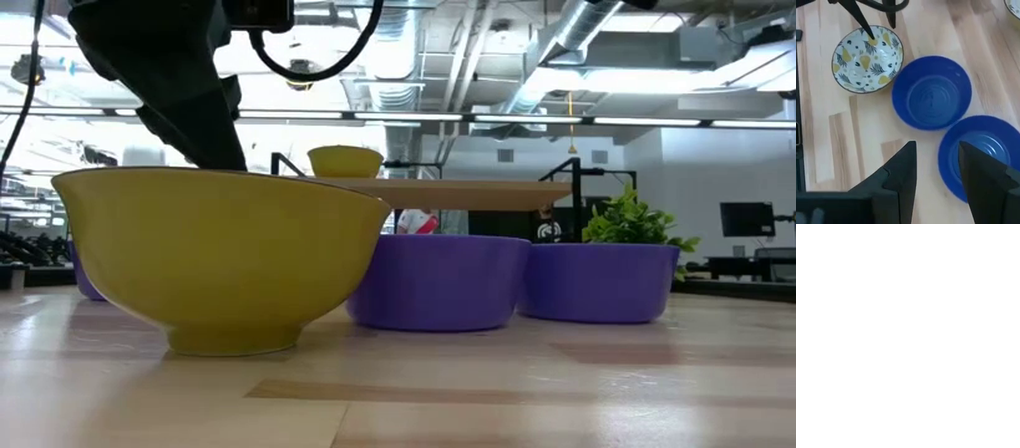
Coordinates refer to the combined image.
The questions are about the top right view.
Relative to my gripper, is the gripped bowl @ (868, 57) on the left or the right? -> Going by the photo, left.
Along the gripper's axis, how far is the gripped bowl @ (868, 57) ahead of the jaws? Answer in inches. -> 11.1 in more.
